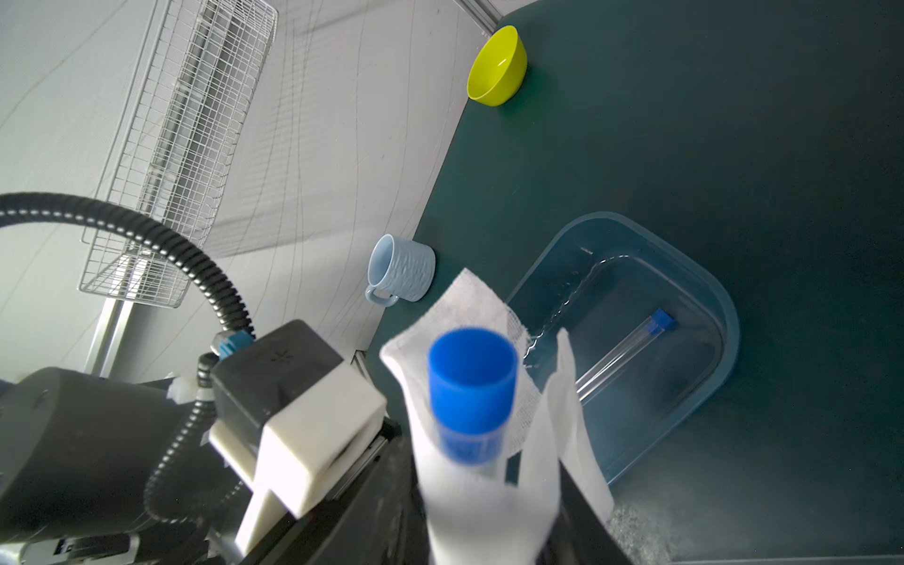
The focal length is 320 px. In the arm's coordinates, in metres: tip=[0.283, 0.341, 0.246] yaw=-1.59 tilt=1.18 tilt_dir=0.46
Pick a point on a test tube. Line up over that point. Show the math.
Test tube: at (660, 322)
Where the gripper would land: (463, 457)
Offset right in the image ≈ 0.005 m
Offset up in the image ≈ 0.096 m
Image right, in the arm's axes = (cos(yaw), sin(yaw)) = (cos(-1.59), sin(-1.59)) = (-0.019, -1.000)
Image up, in the arm's axes = (-sin(yaw), cos(yaw)) = (1.000, -0.019)
Move = offset right × image right + offset up × image up = 0.005 × (-0.019, -1.000) + 0.096 × (1.000, -0.019) = (0.096, -0.007) m
Goal = tip + move = (0.283, 0.341) + (0.096, -0.007) = (0.379, 0.334) m
Length of the move = √(0.096² + (-0.007)²) = 0.096 m
Already lined up (within 0.02 m)? 0.096 ≥ 0.02, so no
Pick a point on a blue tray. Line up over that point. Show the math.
Blue tray: at (607, 273)
Where the gripper would land: (463, 457)
Offset right in the image ≈ -0.029 m, ignoring height (the point only appears right of the landing spot because of the viewpoint)
Offset up in the image ≈ 0.155 m
Image right, in the arm's axes = (cos(yaw), sin(yaw)) = (cos(-1.59), sin(-1.59)) = (-0.019, -1.000)
Image up, in the arm's axes = (-sin(yaw), cos(yaw)) = (1.000, -0.019)
Move = offset right × image right + offset up × image up = -0.029 × (-0.019, -1.000) + 0.155 × (1.000, -0.019) = (0.156, 0.026) m
Goal = tip + move = (0.283, 0.341) + (0.156, 0.026) = (0.439, 0.367) m
Length of the move = √(0.156² + 0.026²) = 0.158 m
Already lined up (within 0.02 m)? 0.158 ≥ 0.02, so no
